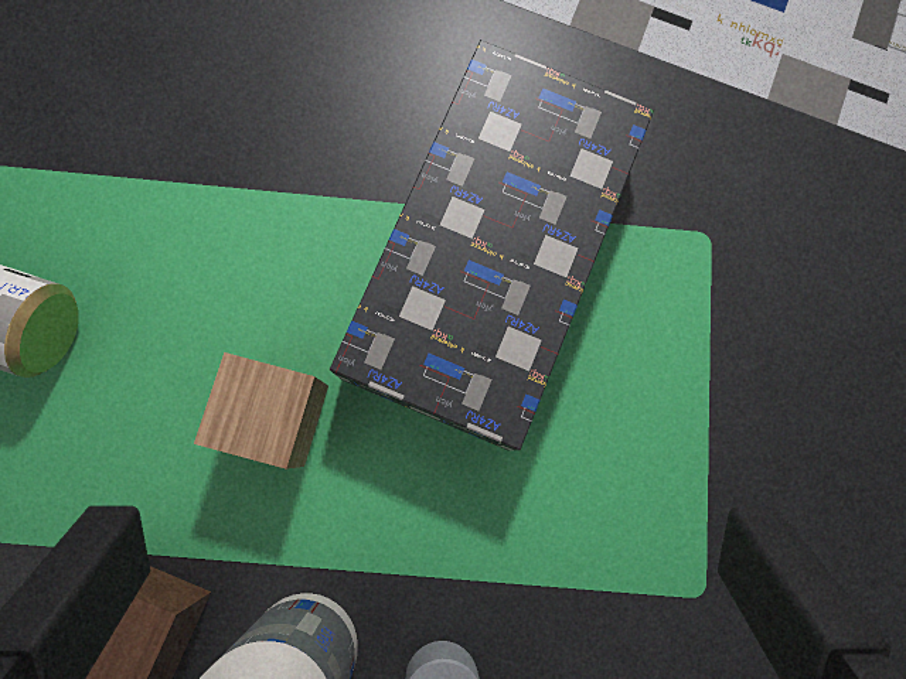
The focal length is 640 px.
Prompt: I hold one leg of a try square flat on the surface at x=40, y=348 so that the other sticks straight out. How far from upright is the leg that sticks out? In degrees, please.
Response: 90

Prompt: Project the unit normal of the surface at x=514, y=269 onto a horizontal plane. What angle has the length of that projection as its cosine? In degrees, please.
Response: 90

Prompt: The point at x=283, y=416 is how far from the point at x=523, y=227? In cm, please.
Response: 15.9

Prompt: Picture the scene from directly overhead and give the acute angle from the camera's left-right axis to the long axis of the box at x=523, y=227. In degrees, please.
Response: 67

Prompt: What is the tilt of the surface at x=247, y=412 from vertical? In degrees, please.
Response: 90

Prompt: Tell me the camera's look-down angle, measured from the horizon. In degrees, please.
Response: 80

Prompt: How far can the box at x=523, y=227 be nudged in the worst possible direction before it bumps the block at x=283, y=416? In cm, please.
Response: 0.8

